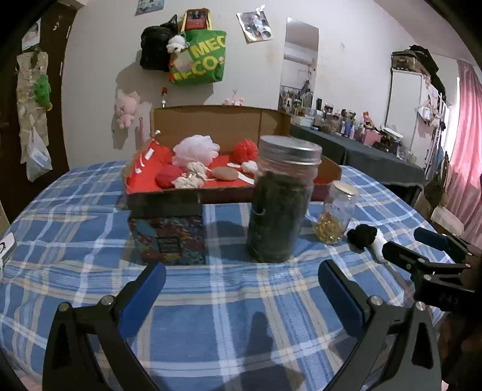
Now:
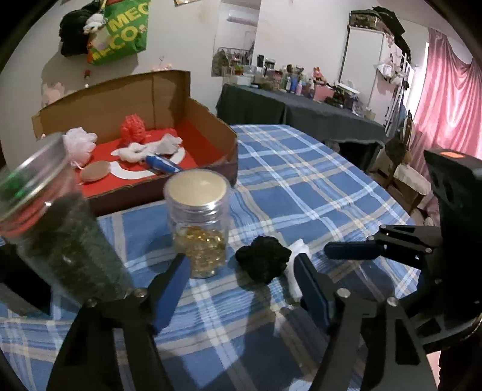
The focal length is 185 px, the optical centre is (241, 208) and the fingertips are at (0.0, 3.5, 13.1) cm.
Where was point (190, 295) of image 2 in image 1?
[328, 252]
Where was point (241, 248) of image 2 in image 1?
[350, 230]
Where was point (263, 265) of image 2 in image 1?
[366, 235]
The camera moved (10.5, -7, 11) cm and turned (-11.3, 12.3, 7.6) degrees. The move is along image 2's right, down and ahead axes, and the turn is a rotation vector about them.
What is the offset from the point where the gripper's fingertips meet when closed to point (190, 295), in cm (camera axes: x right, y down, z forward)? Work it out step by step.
Same point in image 1: (328, 252)
Lens distortion: too large to triangulate
Depth ≈ 13.0 cm
Right of the camera ≈ -4.0 cm
Down from the camera ≈ 6.8 cm
From the fingertips = (right, down, depth) - fingertips = (-4.0, 6.8, 13.0) - (0.0, 3.5, 13.1) = (-4.0, 3.3, -0.1) cm
Between the fingers? no
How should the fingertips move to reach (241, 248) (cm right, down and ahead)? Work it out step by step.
Same point in image 1: (350, 230)
Lens distortion: large, but it has little effect on this depth
Without the rotation = (350, 230) rotated by (11.3, -12.3, -7.6) degrees = (302, 182)
Disparity in y = 182 - 248 = -66 px
Pixels from centre = 182 - 208 = -26 px
Depth = (focal length × move down - pixels from centre × move ahead) / disparity = (185 × (-7) - (-26) × 11) / (-66) = (-1295 - (-286)) / (-66) = -1009 / (-66) = 15.3 cm
Right of the camera = (x - centre x) × depth / focal length = (241 - 241) × 15.3 / 185 = 0.0 cm
Down from the camera = (y - centre y) × depth / focal length = (248 - 208) × 15.3 / 185 = 3.3 cm
From the fingertips = (right, down, depth) - fingertips = (0.0, 3.3, 15.3) - (0.0, 3.5, 13.1) = (0.0, -0.2, 2.2) cm
Between the fingers? no
